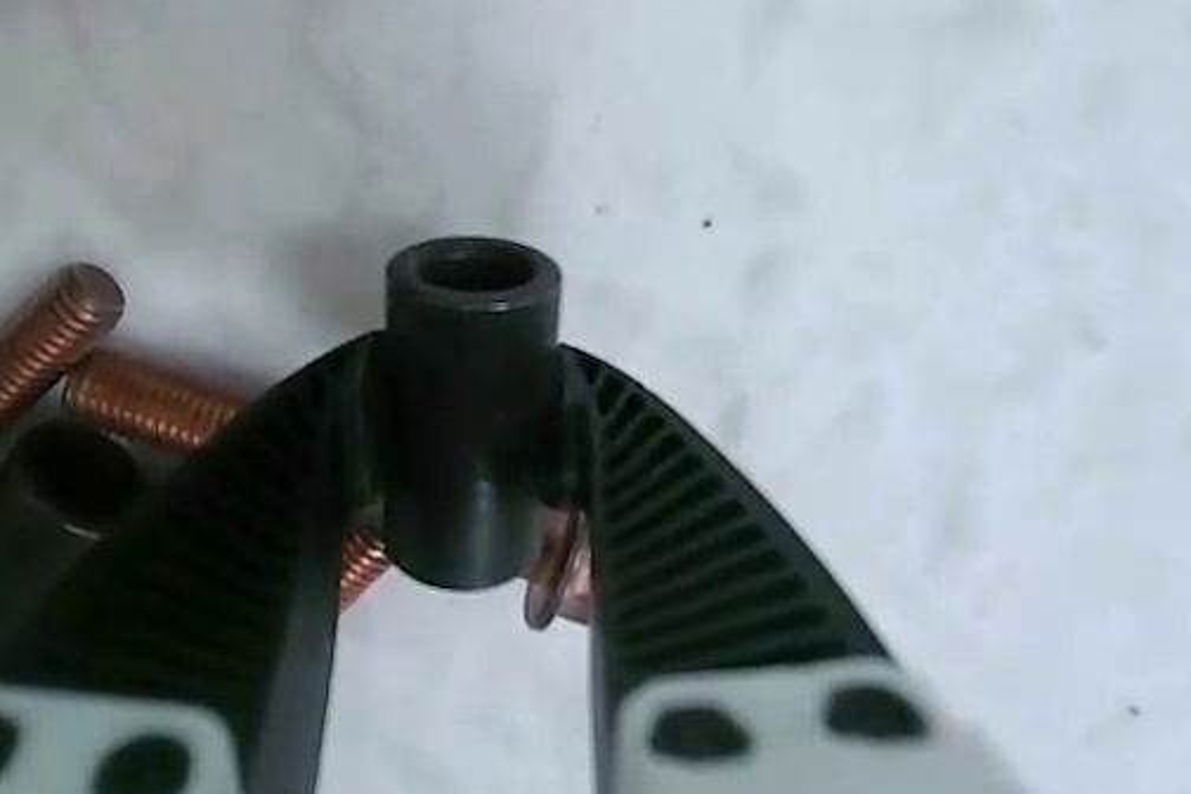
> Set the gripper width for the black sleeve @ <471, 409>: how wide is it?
2.1 cm
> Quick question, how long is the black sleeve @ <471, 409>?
4.1 cm
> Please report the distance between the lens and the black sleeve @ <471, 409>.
11.4 cm
